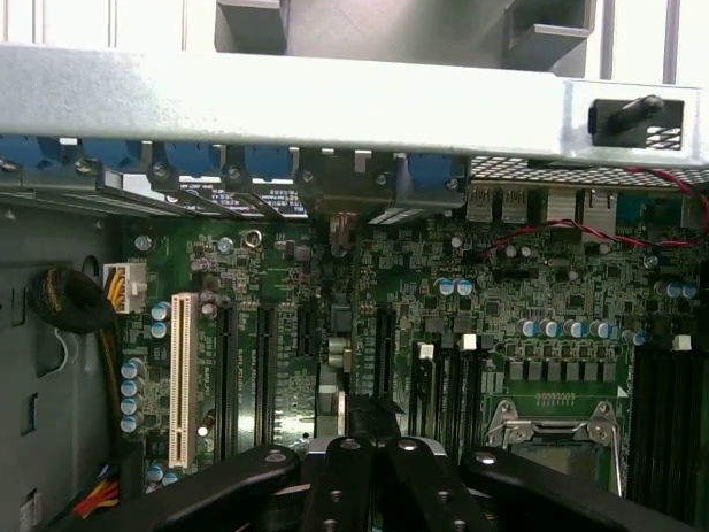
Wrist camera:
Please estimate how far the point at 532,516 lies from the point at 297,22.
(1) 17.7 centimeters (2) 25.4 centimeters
(2)
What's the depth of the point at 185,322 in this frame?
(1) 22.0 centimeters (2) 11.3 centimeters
(1)
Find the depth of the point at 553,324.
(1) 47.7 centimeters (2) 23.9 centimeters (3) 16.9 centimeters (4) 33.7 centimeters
(2)
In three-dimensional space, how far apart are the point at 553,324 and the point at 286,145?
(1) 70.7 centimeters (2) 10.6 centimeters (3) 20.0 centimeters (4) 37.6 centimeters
(3)
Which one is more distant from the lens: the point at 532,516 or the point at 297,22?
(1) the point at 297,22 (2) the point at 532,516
(1)
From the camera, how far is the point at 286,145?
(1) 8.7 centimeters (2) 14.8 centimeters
(1)
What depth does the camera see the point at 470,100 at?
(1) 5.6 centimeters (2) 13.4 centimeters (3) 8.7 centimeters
(3)
